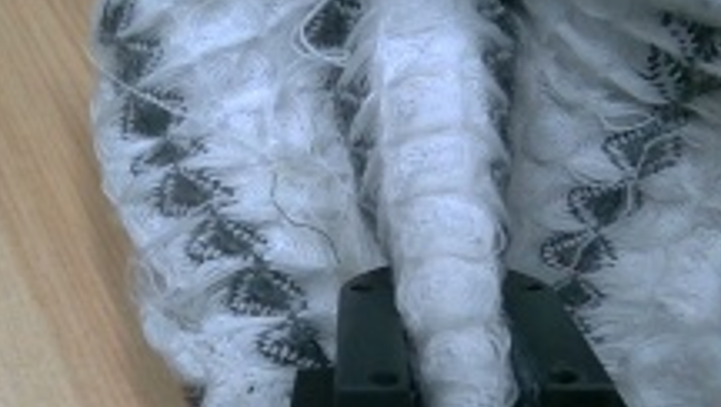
The depth at pixel column 171, row 381 is 3.9 inches.
In this image, the depth of the bunched white cloth at column 425, row 128 is roughly 3.7 inches.
From the lens, pixel column 41, row 208 is about 5.2 inches away.
Pixel column 178, row 225 appears at a camera distance of 3.8 inches.
